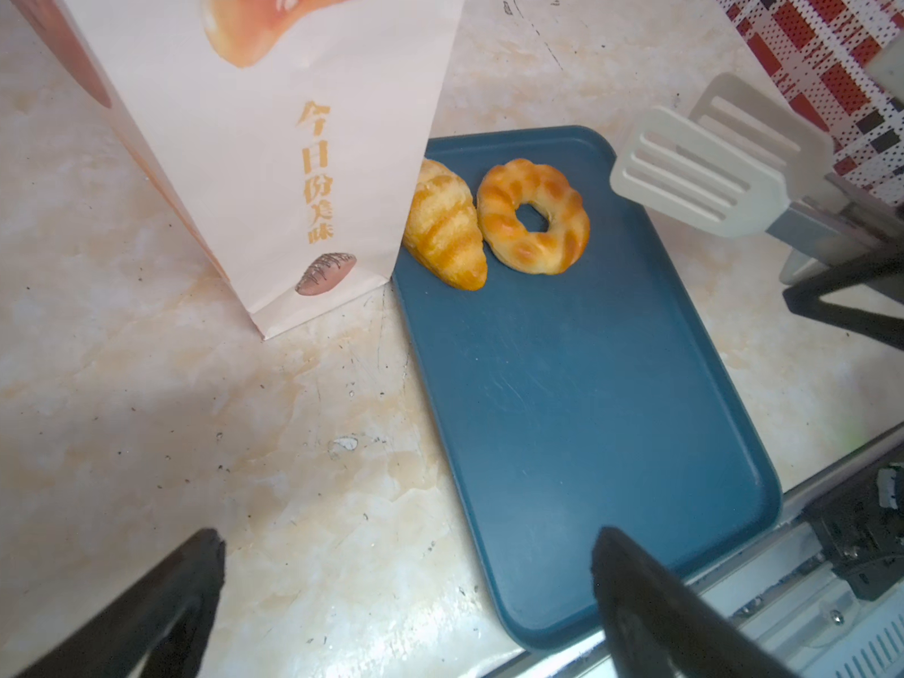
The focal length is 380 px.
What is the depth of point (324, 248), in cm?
22.6
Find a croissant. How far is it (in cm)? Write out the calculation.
Position in the image: (442, 236)
Endpoints: (439, 277), (464, 182)
Apparent size = sqrt((464 - 439)^2 + (277 - 182)^2) = 98 px
Physical size: about 7.3 cm
Depth = focal length * physical size / apparent size = 380 * 7.3 / 98 = 28.3 cm
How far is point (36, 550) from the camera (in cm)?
21.5
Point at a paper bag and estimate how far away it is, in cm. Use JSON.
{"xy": [269, 104], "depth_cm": 12.5}
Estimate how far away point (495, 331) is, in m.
0.312
